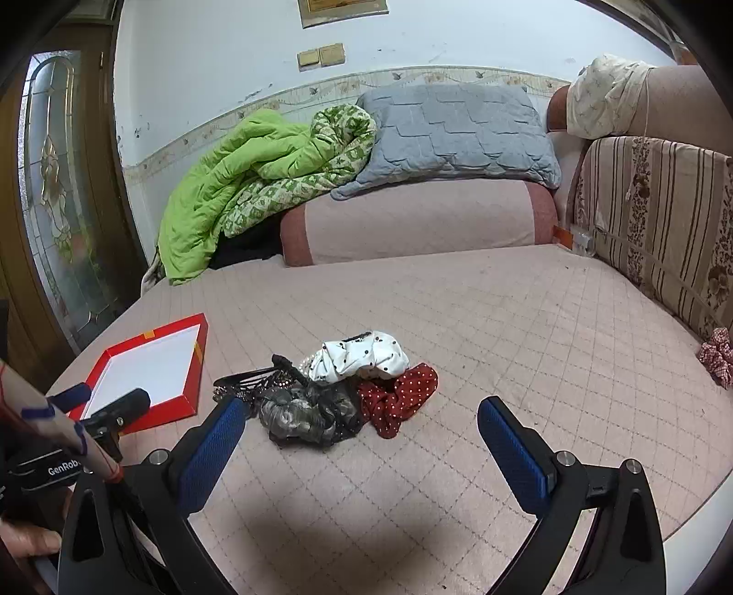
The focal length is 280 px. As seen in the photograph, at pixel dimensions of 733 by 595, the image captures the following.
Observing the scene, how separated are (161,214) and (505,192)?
1419 millimetres

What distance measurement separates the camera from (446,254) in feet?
2.10

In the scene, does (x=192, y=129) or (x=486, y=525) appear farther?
(x=192, y=129)

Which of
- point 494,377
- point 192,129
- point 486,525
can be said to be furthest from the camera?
point 192,129

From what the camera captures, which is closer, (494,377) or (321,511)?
(321,511)

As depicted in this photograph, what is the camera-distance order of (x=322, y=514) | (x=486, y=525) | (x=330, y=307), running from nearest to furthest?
(x=486, y=525)
(x=322, y=514)
(x=330, y=307)

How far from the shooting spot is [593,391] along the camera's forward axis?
0.23 m

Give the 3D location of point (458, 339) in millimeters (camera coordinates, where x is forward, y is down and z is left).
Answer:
(362, 32, -129)

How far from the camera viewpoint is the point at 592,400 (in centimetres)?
21.8

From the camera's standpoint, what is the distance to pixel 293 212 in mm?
738

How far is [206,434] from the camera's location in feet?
0.25

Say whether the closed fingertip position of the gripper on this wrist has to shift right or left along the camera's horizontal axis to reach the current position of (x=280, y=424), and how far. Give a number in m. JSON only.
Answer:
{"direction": "left", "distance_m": 0.065}

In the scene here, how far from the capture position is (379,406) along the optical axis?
24.2 centimetres

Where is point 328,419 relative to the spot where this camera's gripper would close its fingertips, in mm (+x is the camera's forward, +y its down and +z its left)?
(90, 48, 28)

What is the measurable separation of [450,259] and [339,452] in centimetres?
50.8

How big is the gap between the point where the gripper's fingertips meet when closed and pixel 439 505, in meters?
0.13

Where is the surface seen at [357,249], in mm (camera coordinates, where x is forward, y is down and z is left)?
(727, -175, 12)

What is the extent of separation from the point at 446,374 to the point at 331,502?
190 mm

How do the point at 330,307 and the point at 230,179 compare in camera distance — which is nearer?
the point at 330,307

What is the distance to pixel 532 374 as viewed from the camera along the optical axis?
27.8 centimetres

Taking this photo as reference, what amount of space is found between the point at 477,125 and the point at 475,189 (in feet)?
0.67

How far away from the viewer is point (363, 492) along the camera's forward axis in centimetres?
19.6

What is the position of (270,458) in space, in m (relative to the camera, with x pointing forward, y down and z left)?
(0.234, 0.136, 0.087)

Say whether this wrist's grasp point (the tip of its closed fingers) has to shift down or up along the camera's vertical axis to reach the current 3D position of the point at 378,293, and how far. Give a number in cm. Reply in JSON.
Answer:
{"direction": "up", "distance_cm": 7.7}

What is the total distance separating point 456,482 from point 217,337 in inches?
17.36

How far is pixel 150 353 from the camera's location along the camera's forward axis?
1.382 feet

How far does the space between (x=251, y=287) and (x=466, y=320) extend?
504mm
